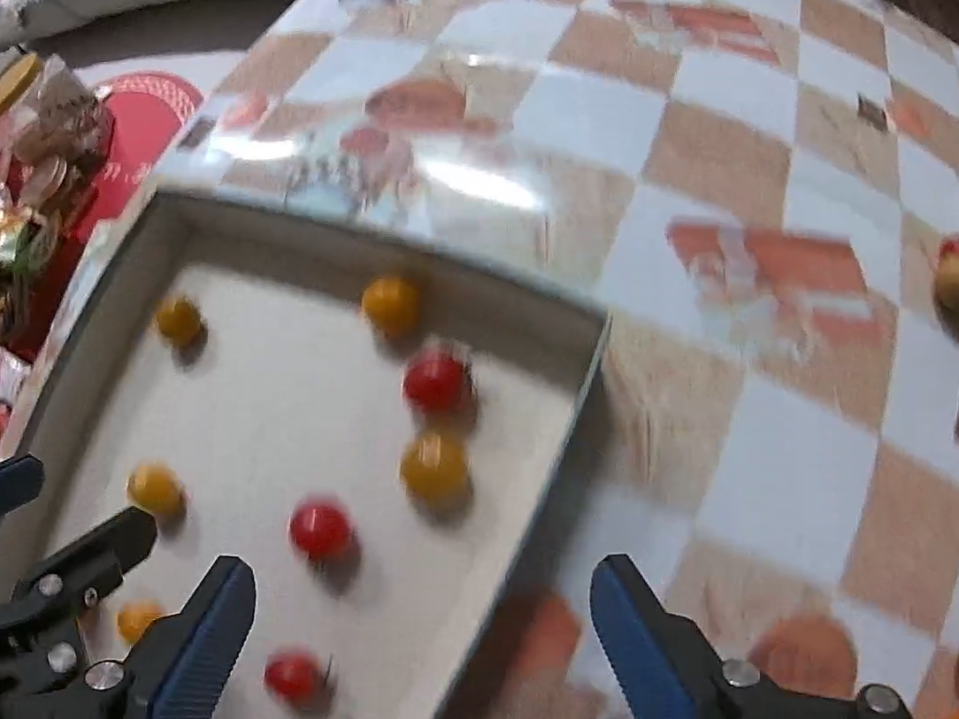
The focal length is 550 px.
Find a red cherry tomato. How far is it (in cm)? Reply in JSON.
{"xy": [318, 528], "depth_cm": 17.2}
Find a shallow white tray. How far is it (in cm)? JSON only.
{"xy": [289, 408], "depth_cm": 20.7}
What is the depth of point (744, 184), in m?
0.19
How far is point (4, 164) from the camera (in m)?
0.58
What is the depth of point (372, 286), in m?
0.19
